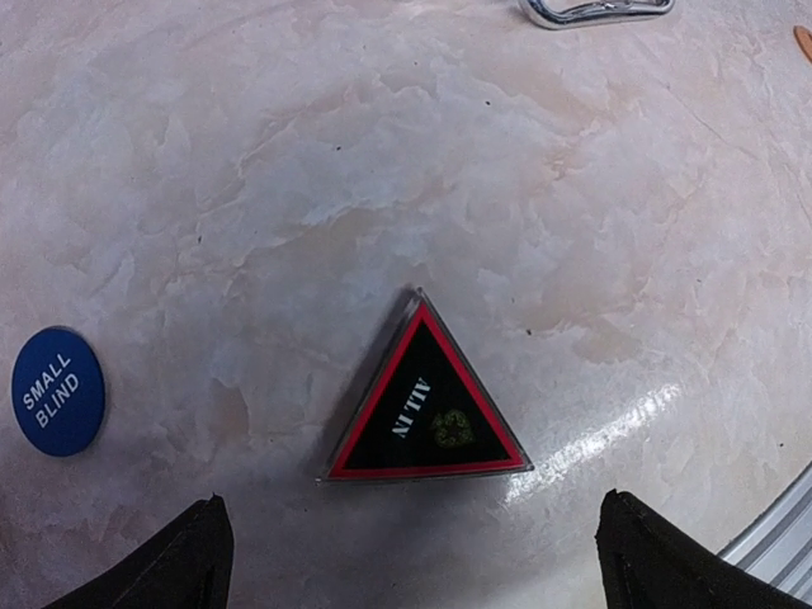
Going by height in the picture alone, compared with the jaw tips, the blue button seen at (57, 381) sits higher.
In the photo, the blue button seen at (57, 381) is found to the left of the gripper.
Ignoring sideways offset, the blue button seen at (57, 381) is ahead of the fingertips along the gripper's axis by 4.2 cm.
